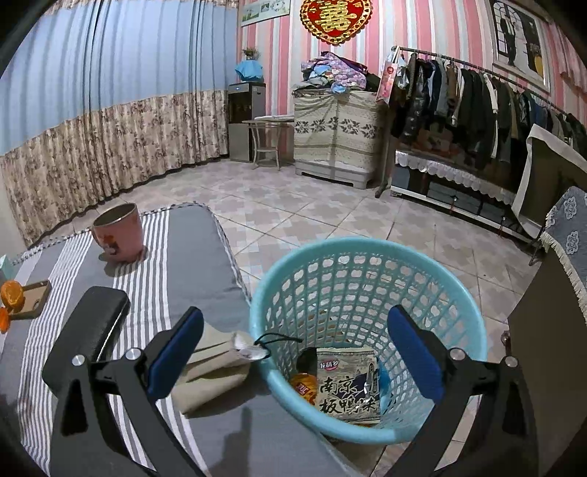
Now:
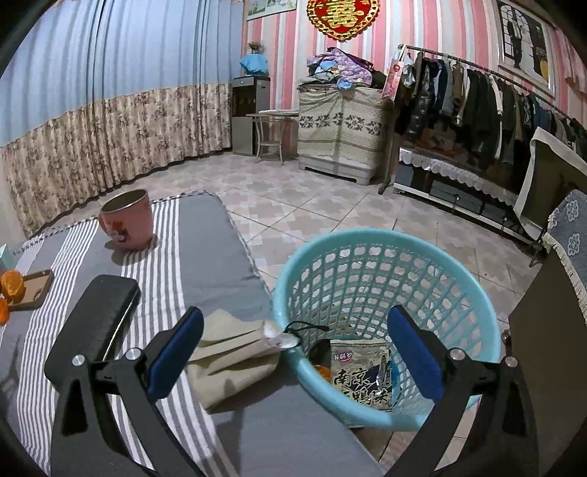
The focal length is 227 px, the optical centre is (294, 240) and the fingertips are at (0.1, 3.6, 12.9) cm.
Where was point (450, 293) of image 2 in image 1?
[438, 301]
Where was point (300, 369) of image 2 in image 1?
[270, 380]
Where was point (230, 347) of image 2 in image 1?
[205, 356]
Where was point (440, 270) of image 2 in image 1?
[428, 277]
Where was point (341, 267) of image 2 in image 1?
[325, 276]
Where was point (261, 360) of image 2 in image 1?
[232, 369]
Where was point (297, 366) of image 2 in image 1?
[268, 377]
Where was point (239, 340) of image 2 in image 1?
[212, 350]
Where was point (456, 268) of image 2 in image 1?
[443, 275]
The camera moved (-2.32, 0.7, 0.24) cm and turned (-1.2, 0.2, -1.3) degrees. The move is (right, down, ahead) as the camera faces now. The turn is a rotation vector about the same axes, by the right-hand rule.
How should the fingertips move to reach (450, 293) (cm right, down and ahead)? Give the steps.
Match in image 1: (438, 301)
Lens distortion: too large to triangulate
Depth by eye ≈ 24.4 cm
Right of the camera ≈ 20.9 cm
Down from the camera ≈ 7.1 cm
From the fingertips = (right, down, depth) - fingertips = (20.9, 7.1, 24.4) - (0.1, 3.6, 12.9) = (20.8, 3.5, 11.5) cm
Between the fingers? no
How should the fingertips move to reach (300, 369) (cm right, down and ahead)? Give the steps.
Match in image 1: (270, 380)
Lens distortion: too large to triangulate
Depth by eye ≈ 13.8 cm
Right of the camera ≈ 0.4 cm
Down from the camera ≈ 8.9 cm
From the fingertips = (right, down, depth) - fingertips = (0.4, 8.9, 13.8) - (0.1, 3.6, 12.9) = (0.3, 5.3, 0.9) cm
Between the fingers? no
